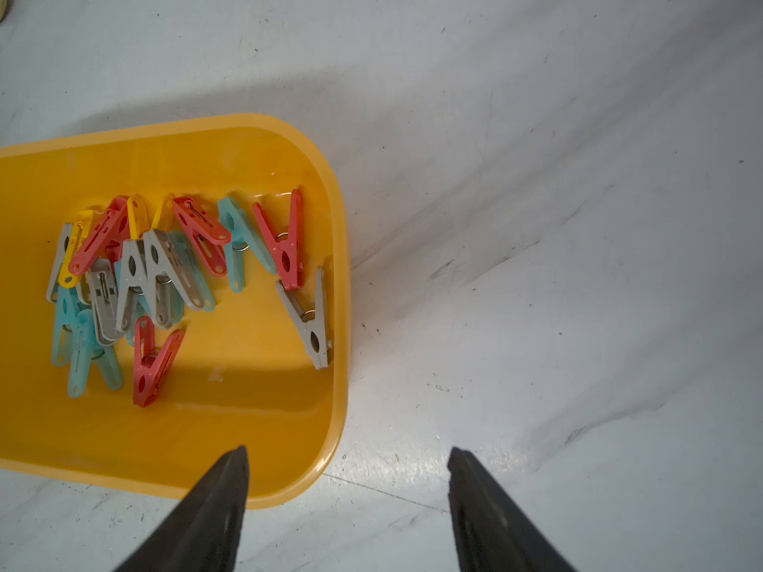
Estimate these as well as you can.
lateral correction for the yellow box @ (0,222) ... left
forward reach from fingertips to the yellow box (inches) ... 5.2
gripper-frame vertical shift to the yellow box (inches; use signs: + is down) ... -1.2
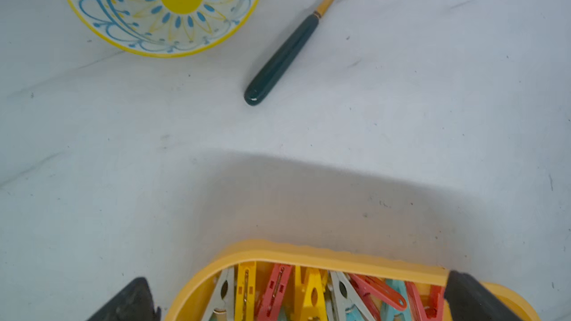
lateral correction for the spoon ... right
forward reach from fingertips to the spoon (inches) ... 7.5
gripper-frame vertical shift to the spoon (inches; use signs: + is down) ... -1.9
